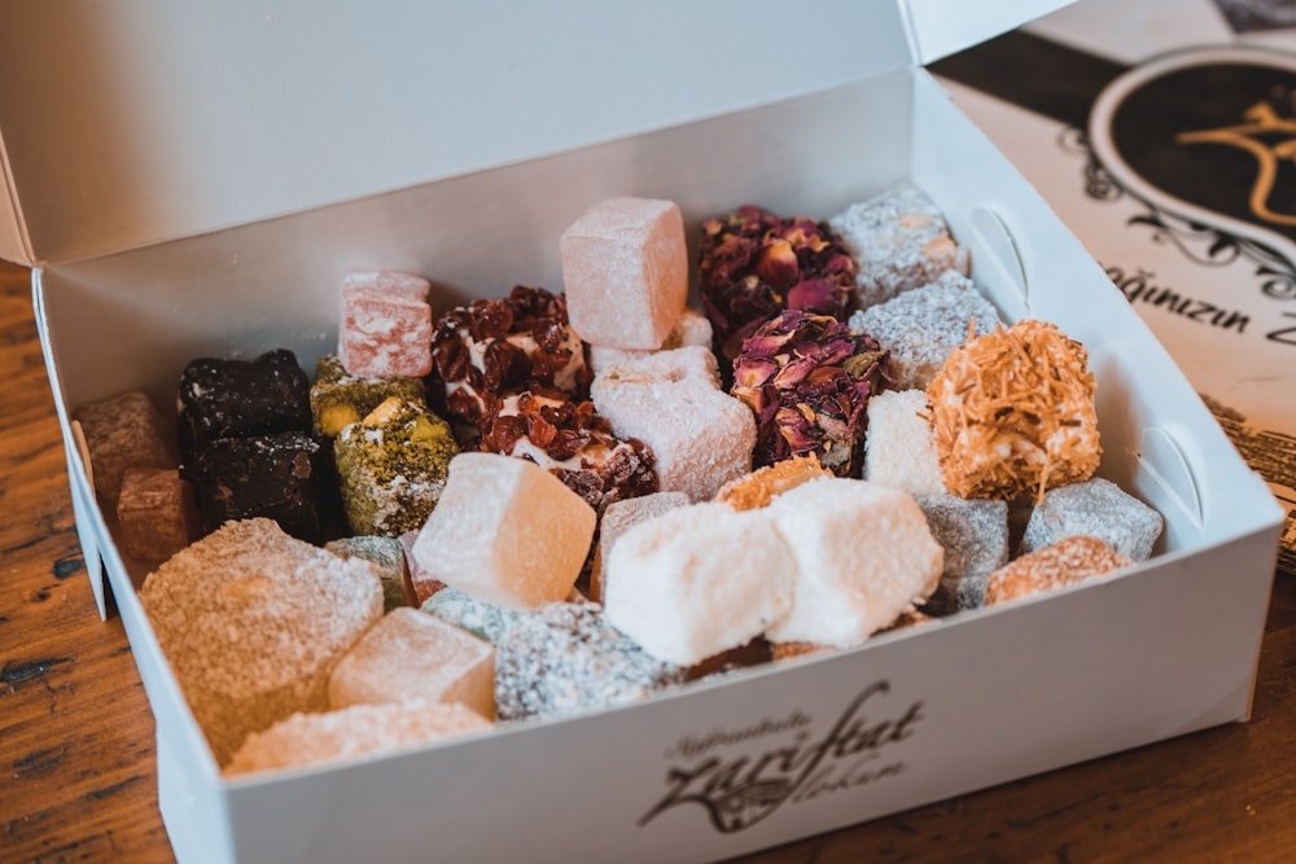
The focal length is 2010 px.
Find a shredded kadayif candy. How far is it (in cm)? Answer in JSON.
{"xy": [1015, 413], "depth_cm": 34.3}
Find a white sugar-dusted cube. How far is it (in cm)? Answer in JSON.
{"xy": [699, 580], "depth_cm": 31.3}
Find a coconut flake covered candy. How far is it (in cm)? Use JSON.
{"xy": [353, 733], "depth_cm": 30.4}
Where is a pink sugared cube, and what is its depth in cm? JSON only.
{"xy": [506, 533], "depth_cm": 33.2}
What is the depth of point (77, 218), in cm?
37.7
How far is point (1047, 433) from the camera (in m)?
0.343
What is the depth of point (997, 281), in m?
0.399
